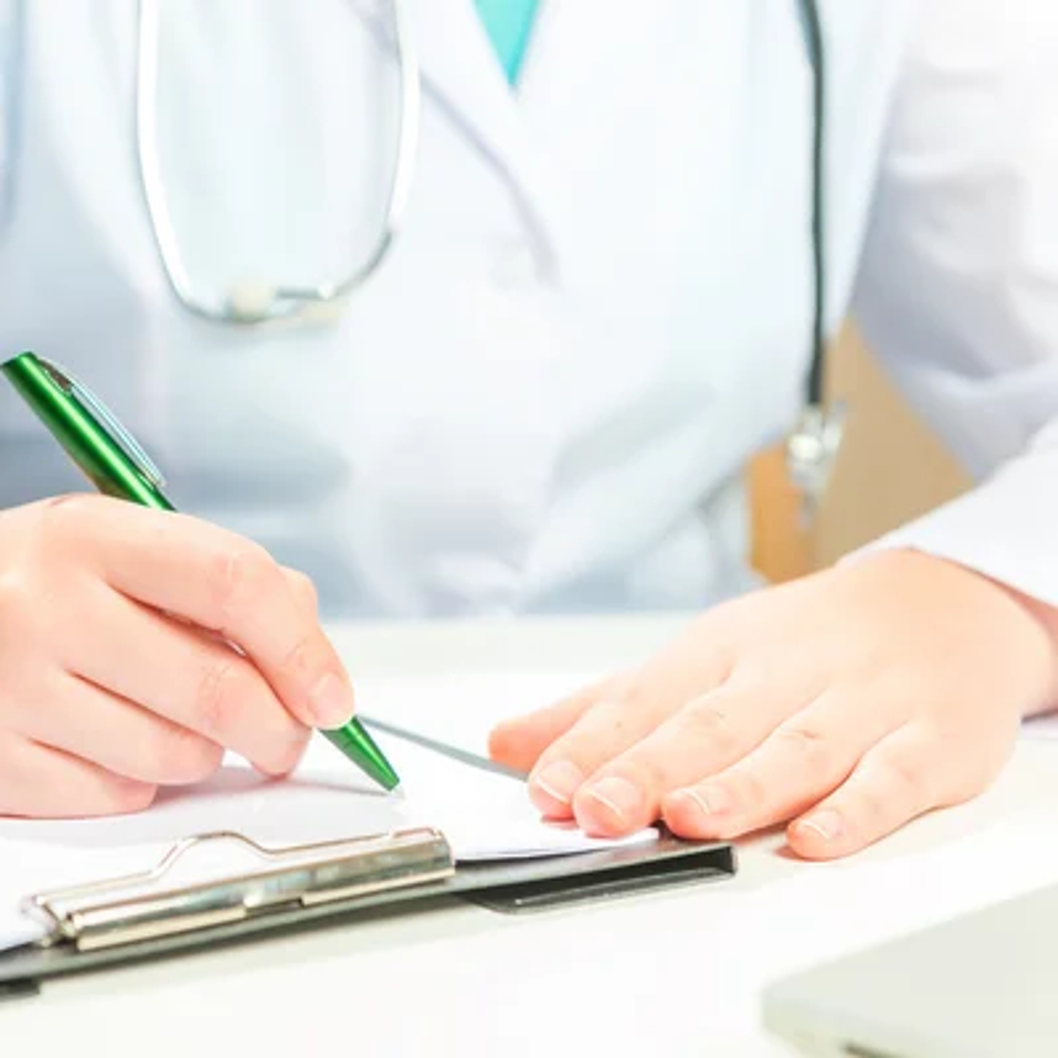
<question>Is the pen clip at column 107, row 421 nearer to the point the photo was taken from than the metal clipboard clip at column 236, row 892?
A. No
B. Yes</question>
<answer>A</answer>
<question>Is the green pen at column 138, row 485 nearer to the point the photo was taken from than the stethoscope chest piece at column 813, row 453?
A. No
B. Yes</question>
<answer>B</answer>
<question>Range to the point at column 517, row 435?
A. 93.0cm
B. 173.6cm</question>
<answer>A</answer>
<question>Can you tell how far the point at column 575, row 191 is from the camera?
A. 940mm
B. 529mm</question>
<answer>A</answer>
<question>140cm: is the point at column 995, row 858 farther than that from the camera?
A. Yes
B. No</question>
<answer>B</answer>
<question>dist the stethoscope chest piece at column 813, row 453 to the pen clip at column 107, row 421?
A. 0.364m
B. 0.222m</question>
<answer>A</answer>
